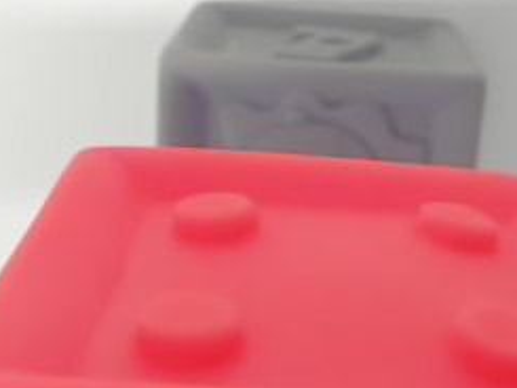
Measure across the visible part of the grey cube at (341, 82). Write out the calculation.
True size ≈ 5.4 cm
Edge pixels: (160, 69), (484, 93)
Size in pixels = √((484 - 160)² + (93 - 69)²) = 325 px
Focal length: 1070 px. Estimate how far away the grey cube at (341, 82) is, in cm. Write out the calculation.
Distance from the camera = focal length · true size / size in pixels = 1070 · 5.4 / 325 = 17.8 cm
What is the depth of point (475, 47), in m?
0.227
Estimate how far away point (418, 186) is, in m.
0.109
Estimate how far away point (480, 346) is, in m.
0.079
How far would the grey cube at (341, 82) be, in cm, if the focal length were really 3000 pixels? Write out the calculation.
Distance from the camera = focal length · true size / size in pixels = 3000 · 5.4 / 325 = 49.8 cm
